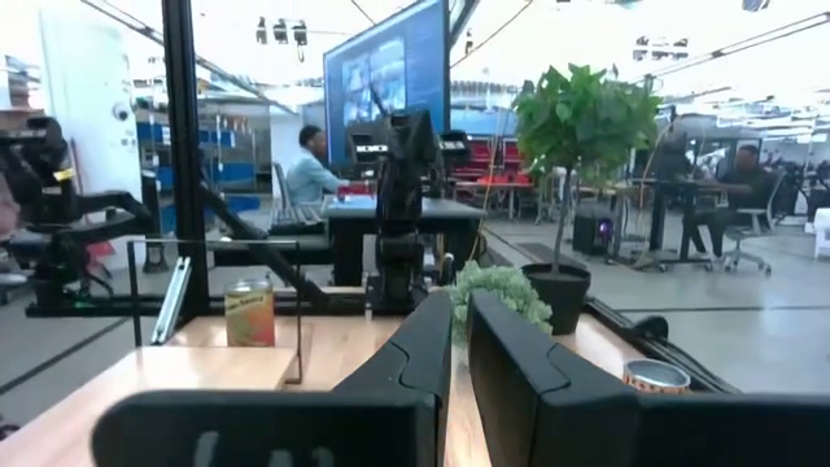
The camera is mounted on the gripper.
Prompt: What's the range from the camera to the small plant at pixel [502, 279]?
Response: 533 millimeters

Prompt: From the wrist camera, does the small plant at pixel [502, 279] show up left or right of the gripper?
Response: right

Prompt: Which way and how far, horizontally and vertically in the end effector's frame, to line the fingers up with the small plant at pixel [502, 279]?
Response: 94 millimeters to the right, then 184 millimeters down

